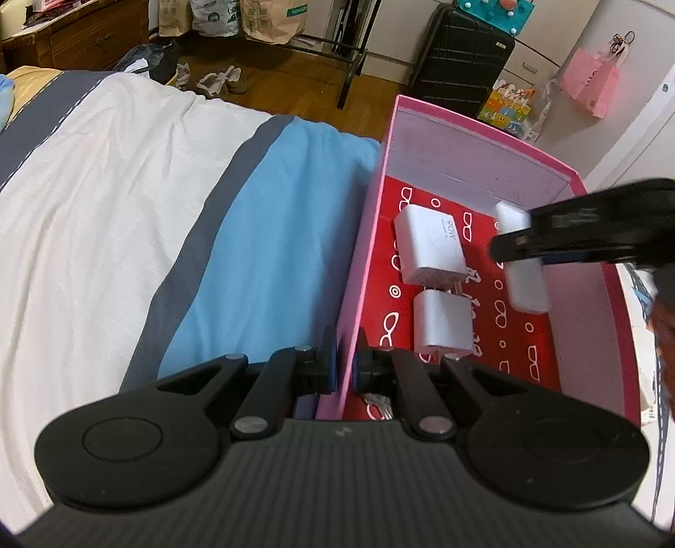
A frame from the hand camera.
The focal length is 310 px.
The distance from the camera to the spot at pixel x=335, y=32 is 132 cm.
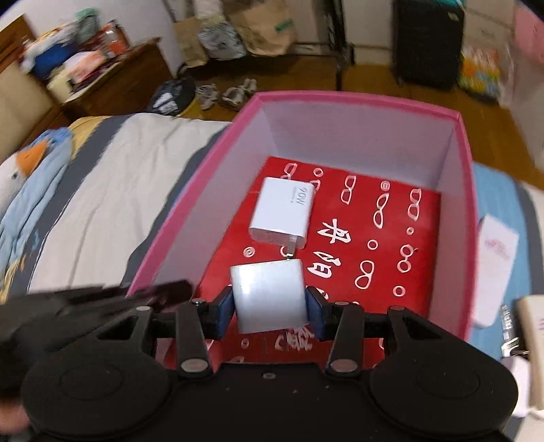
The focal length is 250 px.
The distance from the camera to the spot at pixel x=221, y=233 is 25 cm.
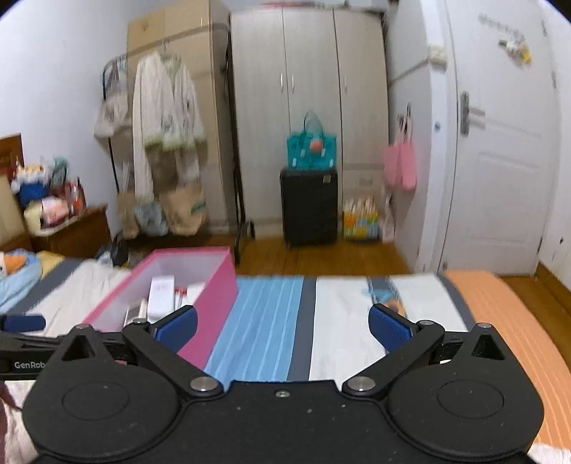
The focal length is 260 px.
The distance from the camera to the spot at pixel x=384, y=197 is 175 cm.
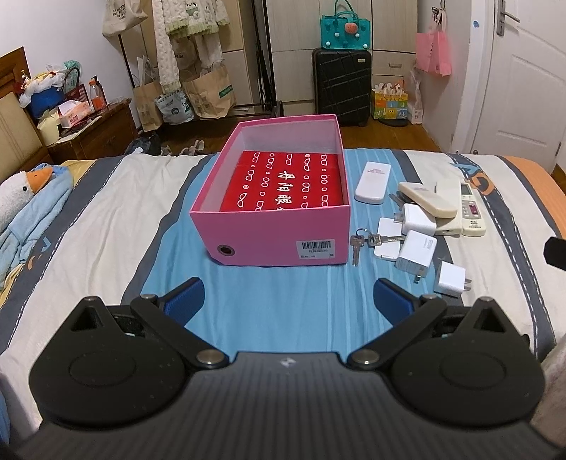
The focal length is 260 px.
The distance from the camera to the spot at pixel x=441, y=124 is 138 cm.
